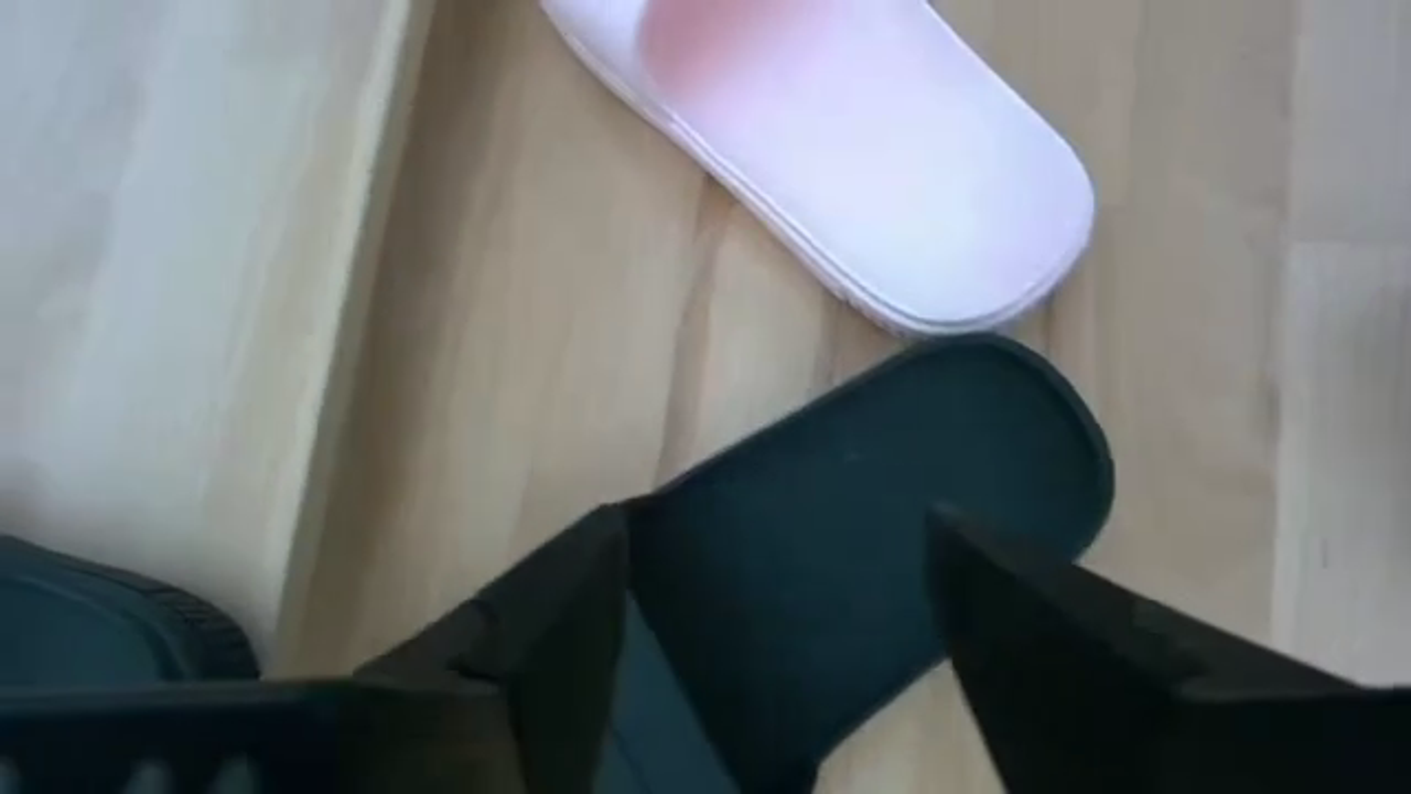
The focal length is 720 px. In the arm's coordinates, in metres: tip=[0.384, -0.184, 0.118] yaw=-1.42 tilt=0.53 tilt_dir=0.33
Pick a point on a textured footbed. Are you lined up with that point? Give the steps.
Textured footbed: at (781, 537)
Where the gripper would land: (784, 527)
Error right in the image: about 0.000 m
Error up in the image: about -0.003 m
Image right, in the arm's axes = (cos(yaw), sin(yaw)) = (cos(-1.42), sin(-1.42)) = (0.150, -0.989)
Image up, in the arm's axes = (-sin(yaw), cos(yaw)) = (0.989, 0.150)
Move = error right * image right + error up * image up = 0.000 * (0.150, -0.989) + (-0.003) * (0.989, 0.150) = (-0.003, 0.000) m
Goal = tip + move = (0.384, -0.184) + (-0.003, 0.000) = (0.381, -0.184) m
Distance to move = sqrt((-0.003)^2 + 0.000^2) = 0.003 m
Lined up (within 0.02 m)? 0.003 < 0.02, so yes
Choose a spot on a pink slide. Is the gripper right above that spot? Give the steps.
Pink slide: at (830, 100)
Where the gripper would land: (784, 527)
Error right in the image: about 0.017 m
Error up in the image: about 0.133 m
Image right, in the arm's axes = (cos(yaw), sin(yaw)) = (cos(-1.42), sin(-1.42)) = (0.150, -0.989)
Image up, in the arm's axes = (-sin(yaw), cos(yaw)) = (0.989, 0.150)
Move = error right * image right + error up * image up = 0.017 * (0.150, -0.989) + 0.133 * (0.989, 0.150) = (0.134, 0.003) m
Goal = tip + move = (0.384, -0.184) + (0.134, 0.003) = (0.518, -0.181) m
Distance to move = sqrt(0.134^2 + 0.003^2) = 0.134 m
Lined up (within 0.02 m)? 0.134 >= 0.02, so no
